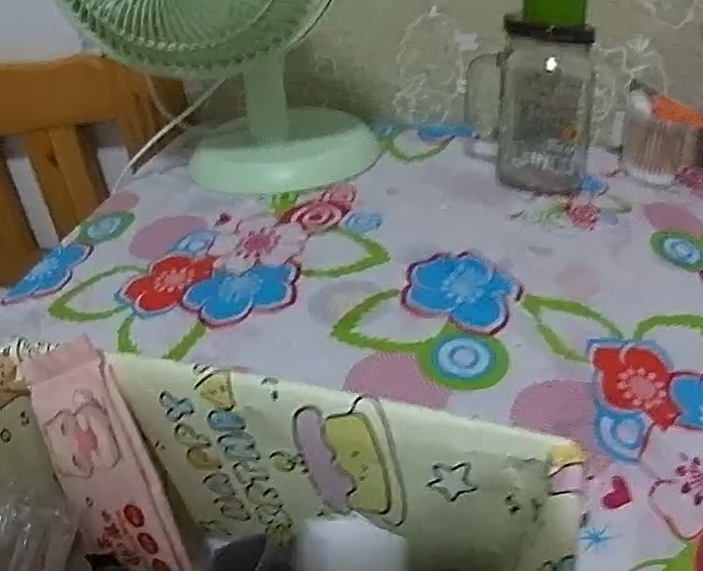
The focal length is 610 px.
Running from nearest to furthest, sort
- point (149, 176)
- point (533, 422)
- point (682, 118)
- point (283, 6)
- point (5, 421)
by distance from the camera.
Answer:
1. point (5, 421)
2. point (533, 422)
3. point (283, 6)
4. point (682, 118)
5. point (149, 176)

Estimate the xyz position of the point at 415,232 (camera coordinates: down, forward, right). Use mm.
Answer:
(-39, 437, 46)

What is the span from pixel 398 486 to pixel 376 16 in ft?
1.72

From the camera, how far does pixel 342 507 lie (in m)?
0.18

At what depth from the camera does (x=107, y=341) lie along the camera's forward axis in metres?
0.35

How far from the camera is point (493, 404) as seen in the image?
296 mm

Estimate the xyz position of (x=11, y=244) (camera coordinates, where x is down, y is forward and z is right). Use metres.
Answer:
(-0.084, 0.824, -0.507)

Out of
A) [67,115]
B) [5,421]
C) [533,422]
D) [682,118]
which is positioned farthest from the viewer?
[67,115]

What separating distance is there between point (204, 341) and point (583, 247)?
0.27 meters

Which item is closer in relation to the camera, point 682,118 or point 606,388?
point 606,388

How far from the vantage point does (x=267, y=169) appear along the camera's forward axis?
502 millimetres

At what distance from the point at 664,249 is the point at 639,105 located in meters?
0.15

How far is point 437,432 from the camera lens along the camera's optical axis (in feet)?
0.52

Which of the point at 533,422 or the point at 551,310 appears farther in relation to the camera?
the point at 551,310

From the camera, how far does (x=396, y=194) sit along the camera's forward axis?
49.0 cm

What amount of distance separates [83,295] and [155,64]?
182mm

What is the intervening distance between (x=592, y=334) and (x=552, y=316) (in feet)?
0.09

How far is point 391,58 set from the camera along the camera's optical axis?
59.8 centimetres

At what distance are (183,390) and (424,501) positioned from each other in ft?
0.26

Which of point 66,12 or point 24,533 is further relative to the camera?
point 66,12

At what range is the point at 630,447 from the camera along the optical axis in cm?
26.8

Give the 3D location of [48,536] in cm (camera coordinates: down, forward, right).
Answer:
(7.9, 16.8, -9.9)

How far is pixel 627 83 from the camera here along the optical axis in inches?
21.44
